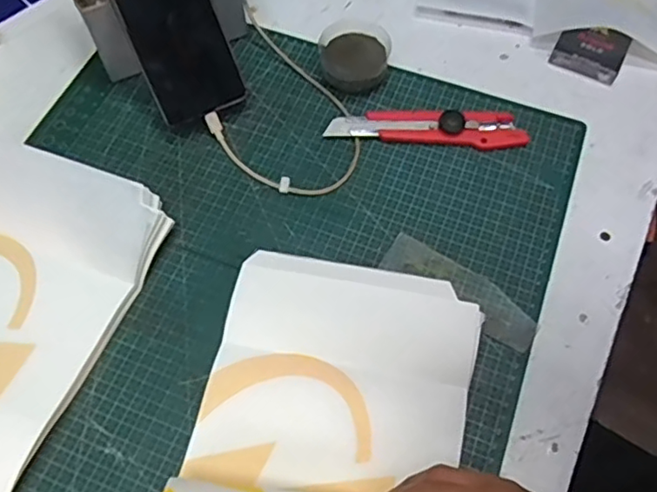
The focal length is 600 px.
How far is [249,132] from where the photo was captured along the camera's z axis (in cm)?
52.6

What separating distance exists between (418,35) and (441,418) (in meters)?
0.368

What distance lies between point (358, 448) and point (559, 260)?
217 mm

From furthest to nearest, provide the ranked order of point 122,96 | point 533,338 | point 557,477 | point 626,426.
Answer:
point 626,426, point 122,96, point 533,338, point 557,477

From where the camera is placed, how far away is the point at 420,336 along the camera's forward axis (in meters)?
0.418

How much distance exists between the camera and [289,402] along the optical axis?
40.2cm

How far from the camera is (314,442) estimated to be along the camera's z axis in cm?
38.9

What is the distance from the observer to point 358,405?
40.1 cm

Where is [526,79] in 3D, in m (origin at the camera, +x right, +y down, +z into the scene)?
(0.187, -0.157, 0.563)

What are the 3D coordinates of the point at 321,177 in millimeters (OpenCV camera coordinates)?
(-6, -57, 499)

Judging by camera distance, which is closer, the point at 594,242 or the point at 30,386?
the point at 30,386

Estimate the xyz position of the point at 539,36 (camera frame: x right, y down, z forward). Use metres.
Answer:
(0.202, -0.200, 0.573)

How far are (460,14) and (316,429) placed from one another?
0.427 metres

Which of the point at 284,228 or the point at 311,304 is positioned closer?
the point at 311,304

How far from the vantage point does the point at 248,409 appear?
401 mm

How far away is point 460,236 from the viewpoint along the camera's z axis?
0.477m

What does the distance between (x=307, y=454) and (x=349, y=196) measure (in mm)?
209

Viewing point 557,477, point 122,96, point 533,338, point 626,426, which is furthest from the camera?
point 626,426

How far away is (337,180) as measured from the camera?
49.8cm

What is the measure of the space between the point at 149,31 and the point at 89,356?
0.262 m

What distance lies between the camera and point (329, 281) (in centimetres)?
43.4

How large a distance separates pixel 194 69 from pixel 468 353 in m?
0.318

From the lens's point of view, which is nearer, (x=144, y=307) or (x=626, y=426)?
(x=144, y=307)
